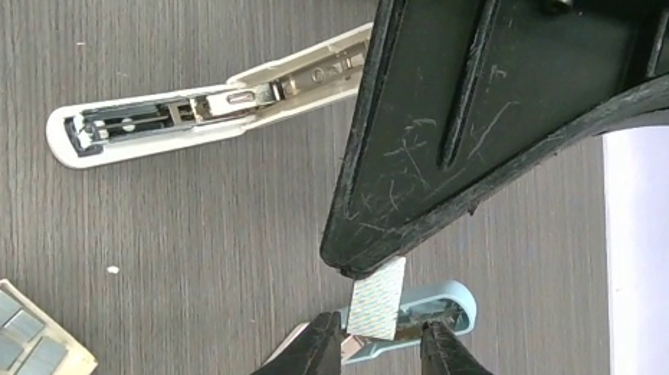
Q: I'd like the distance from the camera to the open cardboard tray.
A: 25.2 cm.
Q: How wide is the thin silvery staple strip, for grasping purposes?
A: 1.2 cm.
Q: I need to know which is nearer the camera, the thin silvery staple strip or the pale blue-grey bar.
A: The thin silvery staple strip.
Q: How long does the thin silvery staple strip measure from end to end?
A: 1.8 cm.
